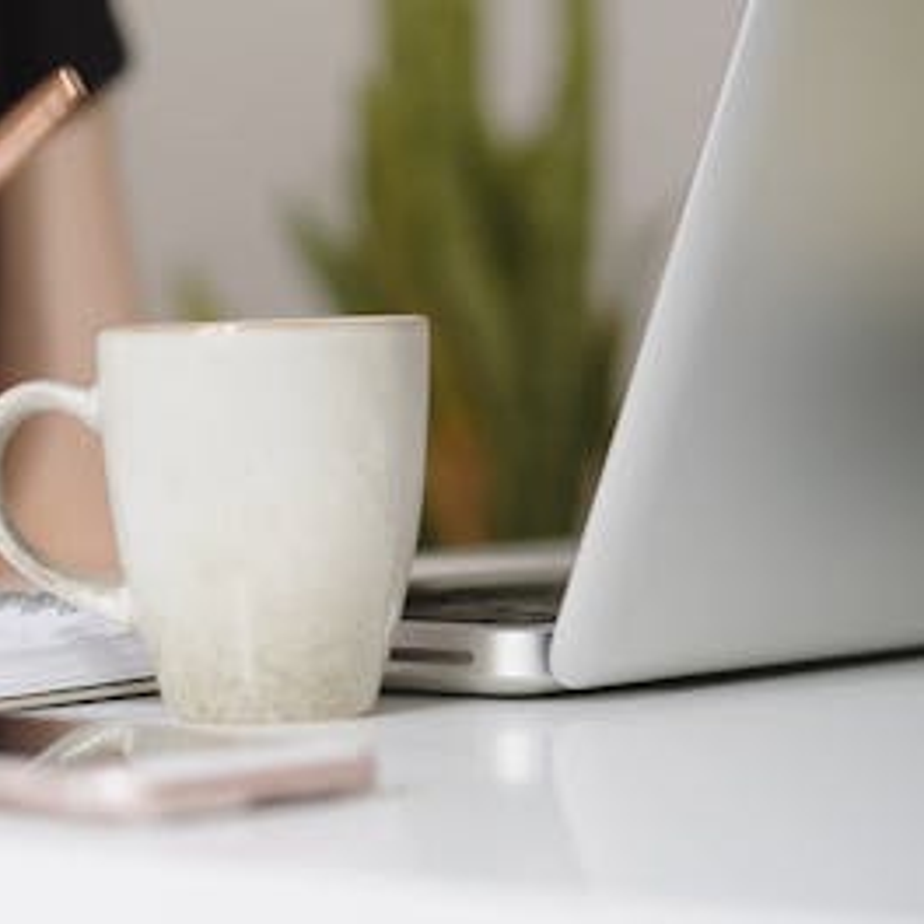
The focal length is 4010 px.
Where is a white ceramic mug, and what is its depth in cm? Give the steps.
Position in the image: (246, 505)
Edges: (141, 327), (365, 708)
Size in pixels = sqrt((365 - 141)**2 + (708 - 327)**2) = 442 px
Physical size ~ 10.1 cm
Distance from the camera = focal length * physical size / size in pixels = 4010 * 10.1 / 442 = 91.6 cm
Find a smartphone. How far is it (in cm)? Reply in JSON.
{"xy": [43, 761], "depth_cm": 81.7}
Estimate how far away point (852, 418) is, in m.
0.979
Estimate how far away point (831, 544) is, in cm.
98.9
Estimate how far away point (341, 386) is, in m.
0.902
